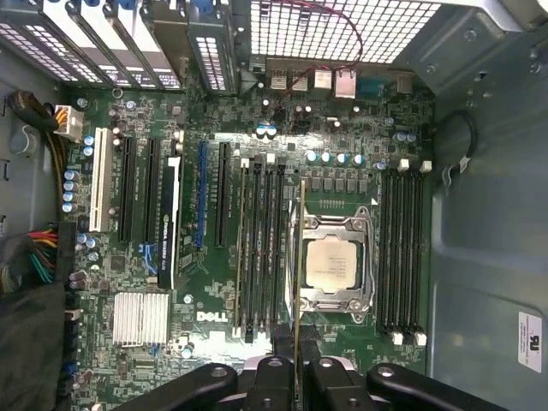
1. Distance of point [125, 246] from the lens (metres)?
About 0.290 m from the camera.
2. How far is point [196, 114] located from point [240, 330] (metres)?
I get 0.173 m.
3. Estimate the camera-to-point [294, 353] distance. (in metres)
Roughly 0.135 m from the viewpoint.
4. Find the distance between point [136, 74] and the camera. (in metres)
Maybe 0.264 m.
